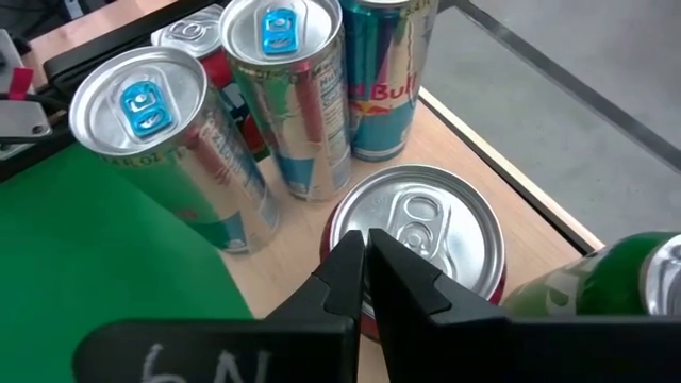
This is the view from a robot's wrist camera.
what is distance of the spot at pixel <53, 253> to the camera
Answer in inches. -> 11.2 in
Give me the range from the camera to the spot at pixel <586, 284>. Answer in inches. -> 4.7 in
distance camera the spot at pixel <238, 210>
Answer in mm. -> 181 mm
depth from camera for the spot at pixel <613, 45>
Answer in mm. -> 1362 mm
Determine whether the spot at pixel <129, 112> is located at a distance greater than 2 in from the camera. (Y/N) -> Y
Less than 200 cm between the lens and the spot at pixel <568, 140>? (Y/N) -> Y
